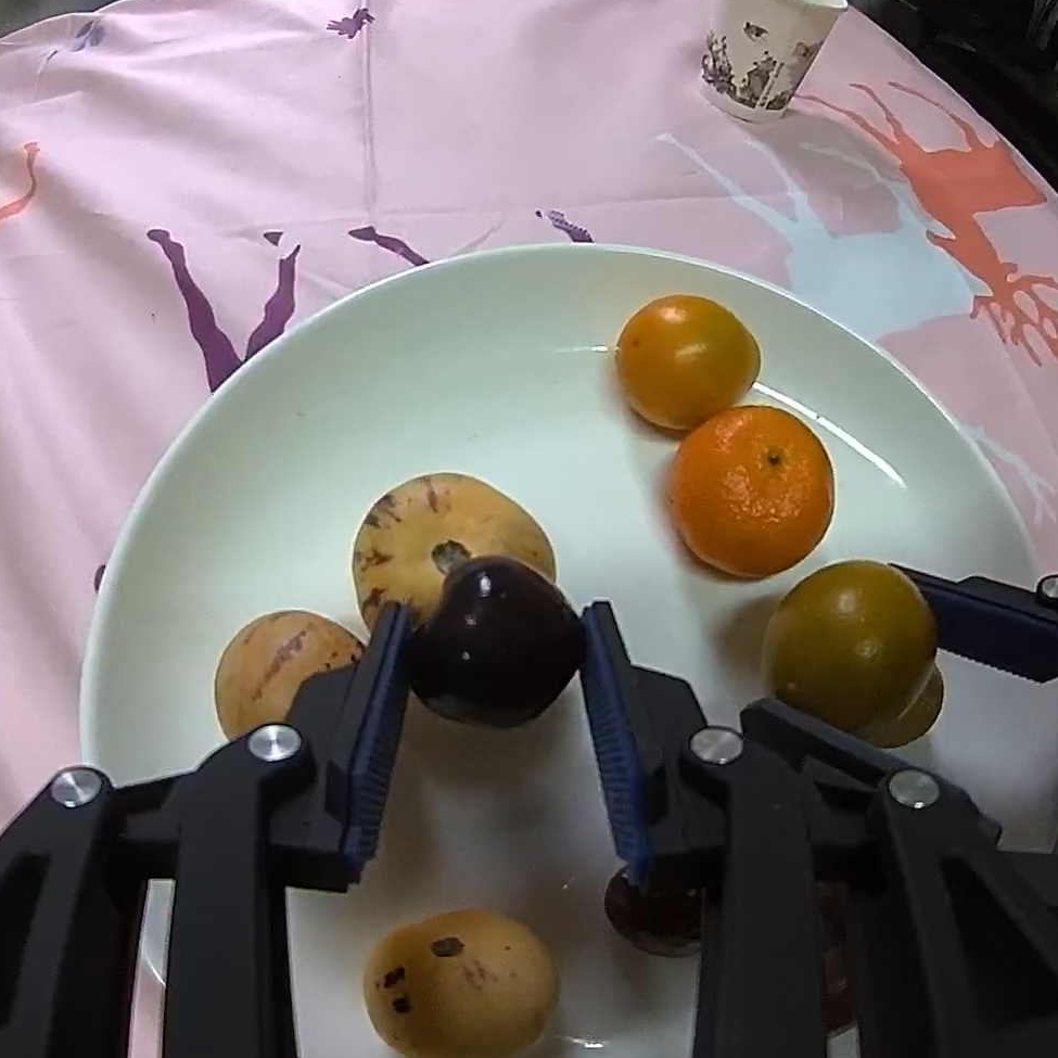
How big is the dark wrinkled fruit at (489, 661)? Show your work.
True size ≈ 3.1 cm
Edges: (456, 720), (539, 574)
Size in pixels = √((539 − 456)² + (720 − 574)²) = 168 px
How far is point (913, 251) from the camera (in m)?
0.255
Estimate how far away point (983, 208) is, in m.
0.272
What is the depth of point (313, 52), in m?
0.327
